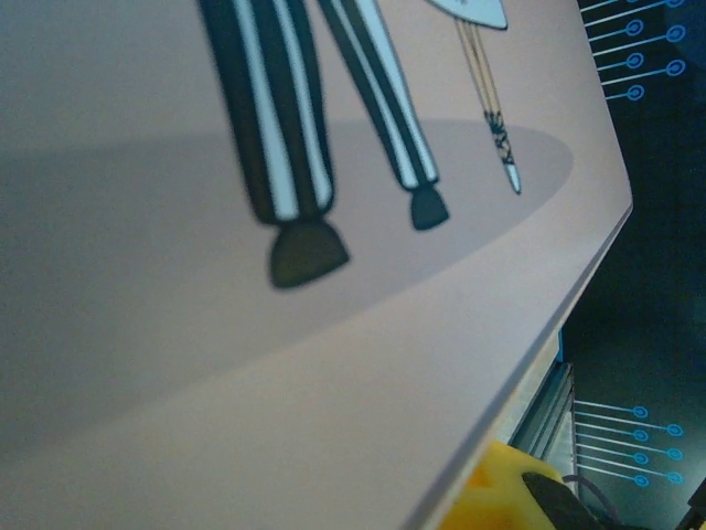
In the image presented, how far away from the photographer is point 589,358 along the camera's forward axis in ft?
2.029

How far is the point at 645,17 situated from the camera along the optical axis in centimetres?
49.8

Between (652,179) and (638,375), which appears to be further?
(638,375)

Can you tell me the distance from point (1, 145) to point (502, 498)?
6.4 centimetres

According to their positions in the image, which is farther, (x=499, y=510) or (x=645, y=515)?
(x=645, y=515)

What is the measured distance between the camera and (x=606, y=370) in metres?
0.609

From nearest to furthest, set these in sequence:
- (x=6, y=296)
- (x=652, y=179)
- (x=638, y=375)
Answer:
(x=6, y=296) → (x=652, y=179) → (x=638, y=375)

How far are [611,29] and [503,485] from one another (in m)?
0.633

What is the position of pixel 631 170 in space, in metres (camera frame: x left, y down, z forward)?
(-0.354, -0.119, 0.539)

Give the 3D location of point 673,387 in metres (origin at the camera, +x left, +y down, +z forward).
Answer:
(-0.427, 0.163, 0.565)

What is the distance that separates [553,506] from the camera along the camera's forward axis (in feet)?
0.180

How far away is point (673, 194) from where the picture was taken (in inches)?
20.48

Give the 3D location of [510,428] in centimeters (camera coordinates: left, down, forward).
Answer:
(-15.4, 16.1, 41.9)

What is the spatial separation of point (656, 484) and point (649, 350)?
0.200m

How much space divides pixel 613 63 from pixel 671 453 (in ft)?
1.717

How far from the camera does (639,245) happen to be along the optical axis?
0.553 metres

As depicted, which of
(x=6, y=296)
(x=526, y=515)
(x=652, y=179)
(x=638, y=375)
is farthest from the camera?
(x=638, y=375)

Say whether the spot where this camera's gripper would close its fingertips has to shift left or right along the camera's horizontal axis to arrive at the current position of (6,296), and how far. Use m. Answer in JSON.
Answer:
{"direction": "left", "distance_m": 0.021}

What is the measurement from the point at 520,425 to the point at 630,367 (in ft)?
0.832

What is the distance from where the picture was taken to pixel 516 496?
0.057 m

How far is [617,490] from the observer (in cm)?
63.5

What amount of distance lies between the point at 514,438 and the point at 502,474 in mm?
423

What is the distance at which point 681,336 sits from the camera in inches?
21.56

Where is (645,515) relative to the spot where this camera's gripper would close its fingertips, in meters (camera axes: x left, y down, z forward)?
(-0.425, 0.330, 0.526)

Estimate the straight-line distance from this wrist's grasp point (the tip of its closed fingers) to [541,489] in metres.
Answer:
0.043

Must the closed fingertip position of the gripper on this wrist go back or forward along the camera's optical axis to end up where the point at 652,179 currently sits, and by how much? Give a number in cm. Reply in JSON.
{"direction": "forward", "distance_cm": 43.6}
